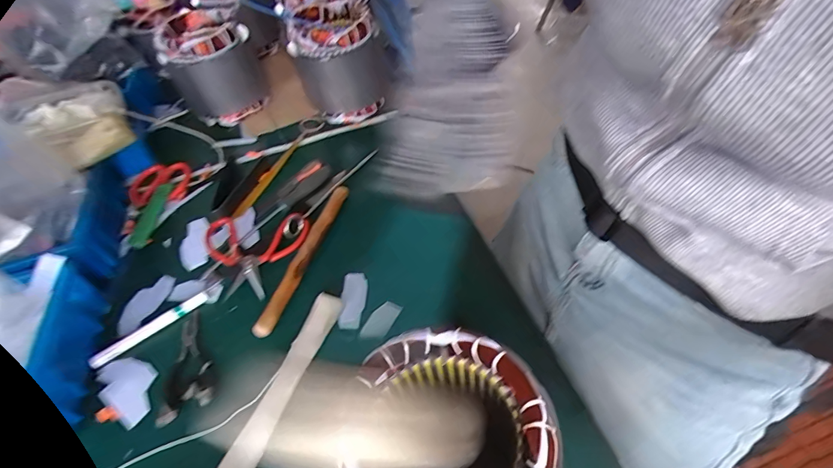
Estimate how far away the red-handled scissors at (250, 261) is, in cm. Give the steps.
Edge pixels: (204, 235), (308, 234)
Real size across the line of sight: about 14.4 cm
Size in the image = sqrt((308 - 204)^2 + (235 - 234)^2) = 104 px
Focal length: about 400 px
Distance = focal length * real size / size in the image = 400 * 14.4 / 104 = 55.4 cm
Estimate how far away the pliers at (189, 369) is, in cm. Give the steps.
Edge pixels: (195, 311), (167, 425)
Real size across the line of sight: about 14.0 cm
Size in the image = sqrt((195 - 167)^2 + (425 - 311)^2) = 117 px
Distance = focal length * real size / size in the image = 400 * 14.0 / 117 = 47.9 cm
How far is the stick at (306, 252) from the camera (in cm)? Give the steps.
Edge pixels: (344, 186), (258, 337)
Real size across the line of sight: about 24.1 cm
Size in the image = sqrt((344 - 258)^2 + (337 - 186)^2) = 174 px
Distance = focal length * real size / size in the image = 400 * 24.1 / 174 = 55.4 cm
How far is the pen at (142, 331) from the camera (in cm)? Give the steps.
Edge pixels: (90, 366), (207, 294)
Real size across the line of sight: about 17.5 cm
Size in the image = sqrt((207 - 90)^2 + (366 - 294)^2) = 137 px
Distance = focal length * real size / size in the image = 400 * 17.5 / 137 = 51.1 cm
